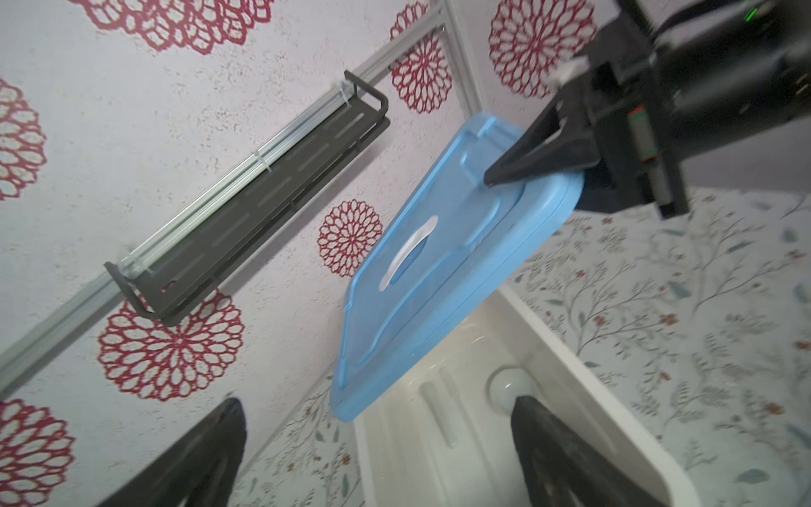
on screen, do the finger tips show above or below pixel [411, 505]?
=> above
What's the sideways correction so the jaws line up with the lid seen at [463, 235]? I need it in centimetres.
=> right 7.4 centimetres
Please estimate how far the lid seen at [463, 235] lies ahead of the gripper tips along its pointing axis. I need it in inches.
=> approximately 6.5 inches
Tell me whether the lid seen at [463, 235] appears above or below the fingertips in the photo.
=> above
